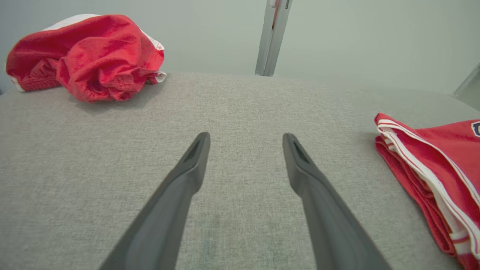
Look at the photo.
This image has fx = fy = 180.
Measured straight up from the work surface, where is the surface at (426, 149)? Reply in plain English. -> The surface at (426, 149) is 3.0 centimetres above the work surface.
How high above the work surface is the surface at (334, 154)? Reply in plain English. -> Measured up from the work surface, the surface at (334, 154) is at 0.0 centimetres.
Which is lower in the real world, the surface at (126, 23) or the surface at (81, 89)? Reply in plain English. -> The one that's lower is the surface at (81, 89).
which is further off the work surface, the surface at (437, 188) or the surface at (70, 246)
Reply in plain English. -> The one that's higher is the surface at (437, 188).
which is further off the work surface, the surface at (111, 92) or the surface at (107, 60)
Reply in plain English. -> The one that's higher is the surface at (107, 60).
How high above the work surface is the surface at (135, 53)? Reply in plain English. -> Relative to the work surface, the height of the surface at (135, 53) is 5.6 centimetres.
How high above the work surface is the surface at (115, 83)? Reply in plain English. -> Measured up from the work surface, the surface at (115, 83) is at 3.9 centimetres.
